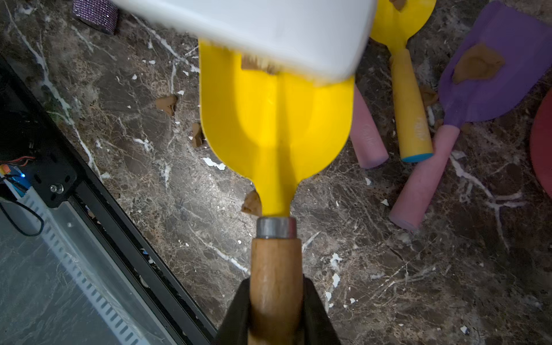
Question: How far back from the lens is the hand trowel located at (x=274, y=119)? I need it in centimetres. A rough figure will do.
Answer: Approximately 9 cm

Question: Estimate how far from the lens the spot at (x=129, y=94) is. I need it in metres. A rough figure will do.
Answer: Approximately 0.25 m

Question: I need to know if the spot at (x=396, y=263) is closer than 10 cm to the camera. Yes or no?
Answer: No

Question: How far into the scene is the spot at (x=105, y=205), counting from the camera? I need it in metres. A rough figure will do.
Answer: Approximately 0.27 m

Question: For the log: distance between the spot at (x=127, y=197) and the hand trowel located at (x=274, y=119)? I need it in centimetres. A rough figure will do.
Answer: Approximately 27 cm

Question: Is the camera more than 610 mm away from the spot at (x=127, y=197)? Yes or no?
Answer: No

